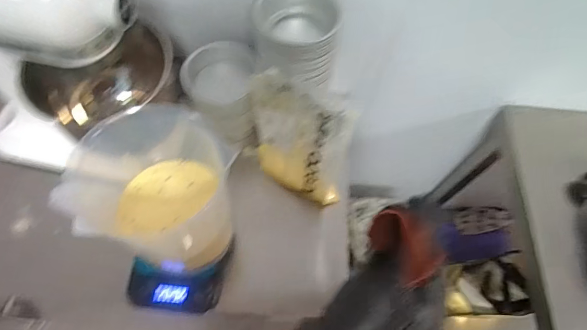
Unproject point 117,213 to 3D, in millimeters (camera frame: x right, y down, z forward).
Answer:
(-270, 75, 578)

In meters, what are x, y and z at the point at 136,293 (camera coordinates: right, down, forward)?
(-0.273, 0.224, 0.655)

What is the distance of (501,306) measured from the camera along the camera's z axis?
1100mm

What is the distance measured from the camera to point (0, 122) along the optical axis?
758mm

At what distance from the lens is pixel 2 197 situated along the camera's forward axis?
771mm

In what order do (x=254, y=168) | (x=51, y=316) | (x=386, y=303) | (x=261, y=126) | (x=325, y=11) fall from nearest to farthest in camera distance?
1. (x=386, y=303)
2. (x=325, y=11)
3. (x=261, y=126)
4. (x=254, y=168)
5. (x=51, y=316)

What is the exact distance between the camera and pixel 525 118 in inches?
31.73

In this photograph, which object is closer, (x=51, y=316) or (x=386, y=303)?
(x=386, y=303)

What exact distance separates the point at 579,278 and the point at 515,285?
29.5cm

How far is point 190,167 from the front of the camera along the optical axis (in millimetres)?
625

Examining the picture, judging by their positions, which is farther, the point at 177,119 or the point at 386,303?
the point at 177,119

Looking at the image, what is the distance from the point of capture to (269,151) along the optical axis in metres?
0.757

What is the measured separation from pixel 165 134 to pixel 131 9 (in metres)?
0.230

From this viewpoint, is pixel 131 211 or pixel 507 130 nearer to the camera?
pixel 131 211

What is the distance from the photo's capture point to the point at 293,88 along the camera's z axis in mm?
617

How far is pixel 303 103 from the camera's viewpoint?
2.051 feet

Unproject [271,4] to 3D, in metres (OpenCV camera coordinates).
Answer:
(-0.036, -0.258, 0.605)

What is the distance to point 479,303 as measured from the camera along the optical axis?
3.492ft

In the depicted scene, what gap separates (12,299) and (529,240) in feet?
4.778

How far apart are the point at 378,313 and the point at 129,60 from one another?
1.874ft

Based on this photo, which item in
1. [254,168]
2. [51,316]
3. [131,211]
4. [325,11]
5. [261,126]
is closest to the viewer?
[131,211]

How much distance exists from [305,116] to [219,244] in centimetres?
25.6

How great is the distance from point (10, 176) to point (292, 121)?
0.601 meters
